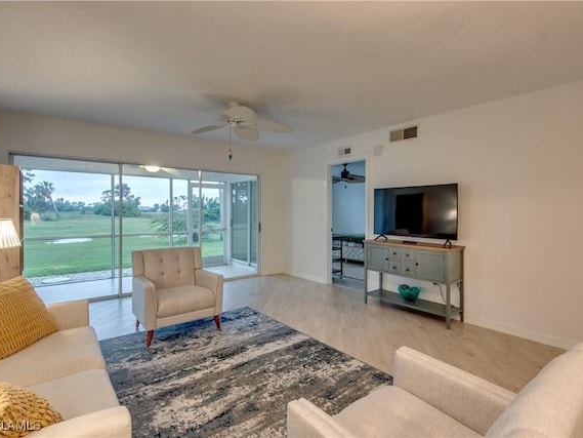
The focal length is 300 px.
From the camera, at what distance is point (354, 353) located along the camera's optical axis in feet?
9.08

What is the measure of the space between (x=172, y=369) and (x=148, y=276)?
1.21m

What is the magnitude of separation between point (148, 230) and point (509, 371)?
5100mm

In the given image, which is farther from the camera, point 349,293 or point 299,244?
point 299,244

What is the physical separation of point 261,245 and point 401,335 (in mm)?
3492

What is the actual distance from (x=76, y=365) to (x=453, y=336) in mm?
3289

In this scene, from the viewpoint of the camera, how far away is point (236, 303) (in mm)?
4297

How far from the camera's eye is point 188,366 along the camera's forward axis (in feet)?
8.38

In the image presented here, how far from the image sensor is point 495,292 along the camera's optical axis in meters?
3.30

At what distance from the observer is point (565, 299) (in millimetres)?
2833

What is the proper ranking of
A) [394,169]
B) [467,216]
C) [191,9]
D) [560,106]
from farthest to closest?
1. [394,169]
2. [467,216]
3. [560,106]
4. [191,9]

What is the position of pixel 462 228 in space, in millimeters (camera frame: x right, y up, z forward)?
(2073, -111, 3560)

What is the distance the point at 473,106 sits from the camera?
135 inches

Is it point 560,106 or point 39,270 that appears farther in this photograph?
point 39,270

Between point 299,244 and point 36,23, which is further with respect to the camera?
point 299,244

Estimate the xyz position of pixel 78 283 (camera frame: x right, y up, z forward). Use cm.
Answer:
(-349, -106, 498)

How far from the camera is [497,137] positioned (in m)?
3.26

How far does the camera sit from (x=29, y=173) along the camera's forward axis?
419cm

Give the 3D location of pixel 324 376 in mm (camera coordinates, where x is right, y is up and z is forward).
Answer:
(265, -1260, 2377)

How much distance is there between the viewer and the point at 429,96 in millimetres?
3182

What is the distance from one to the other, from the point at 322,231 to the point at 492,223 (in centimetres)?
273

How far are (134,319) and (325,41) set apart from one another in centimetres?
368

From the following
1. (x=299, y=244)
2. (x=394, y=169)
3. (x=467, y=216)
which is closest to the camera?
(x=467, y=216)
